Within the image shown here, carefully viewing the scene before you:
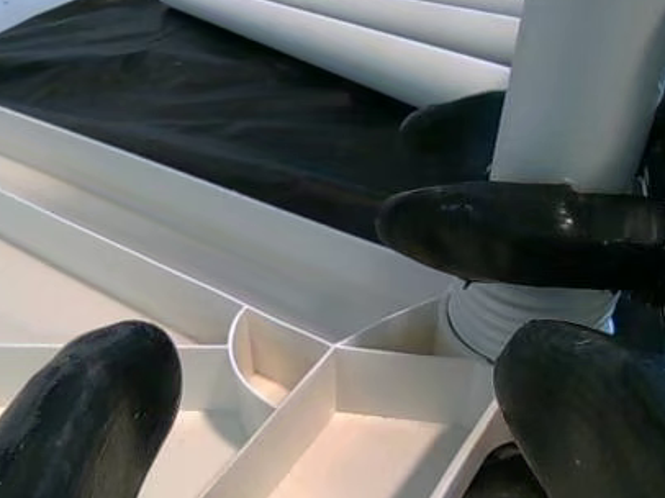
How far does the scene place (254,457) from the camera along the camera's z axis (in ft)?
0.611

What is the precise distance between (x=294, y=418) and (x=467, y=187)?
85 mm

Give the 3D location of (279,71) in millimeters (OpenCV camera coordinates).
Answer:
(-36, -119, 453)

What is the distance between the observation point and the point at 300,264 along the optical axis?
0.259 meters

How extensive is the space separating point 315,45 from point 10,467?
38.4cm

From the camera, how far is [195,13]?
53.4 cm

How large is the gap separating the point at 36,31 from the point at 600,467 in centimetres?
58.9

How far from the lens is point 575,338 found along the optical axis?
0.296 feet

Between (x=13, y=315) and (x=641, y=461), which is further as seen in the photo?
(x=13, y=315)

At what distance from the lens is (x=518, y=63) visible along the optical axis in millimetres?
167

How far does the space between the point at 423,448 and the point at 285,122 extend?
24.3cm

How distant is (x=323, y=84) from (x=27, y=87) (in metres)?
0.215

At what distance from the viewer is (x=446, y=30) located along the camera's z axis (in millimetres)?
417

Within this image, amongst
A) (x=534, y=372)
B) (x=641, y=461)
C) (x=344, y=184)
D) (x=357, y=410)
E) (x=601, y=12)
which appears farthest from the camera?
(x=344, y=184)

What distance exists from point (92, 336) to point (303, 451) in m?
0.131

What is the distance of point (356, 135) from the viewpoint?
0.380m

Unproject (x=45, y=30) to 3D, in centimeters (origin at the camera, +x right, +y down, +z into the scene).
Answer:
(-24.5, -18.7, 55.8)

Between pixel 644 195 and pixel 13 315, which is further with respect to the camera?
pixel 13 315

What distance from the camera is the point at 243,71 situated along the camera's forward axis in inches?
18.07

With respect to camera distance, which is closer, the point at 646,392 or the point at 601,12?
the point at 646,392

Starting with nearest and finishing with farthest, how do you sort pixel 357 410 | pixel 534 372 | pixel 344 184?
pixel 534 372 → pixel 357 410 → pixel 344 184

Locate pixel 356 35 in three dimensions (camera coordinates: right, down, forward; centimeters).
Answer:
(1.3, -12.6, 40.2)

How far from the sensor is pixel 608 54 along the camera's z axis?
0.153 metres
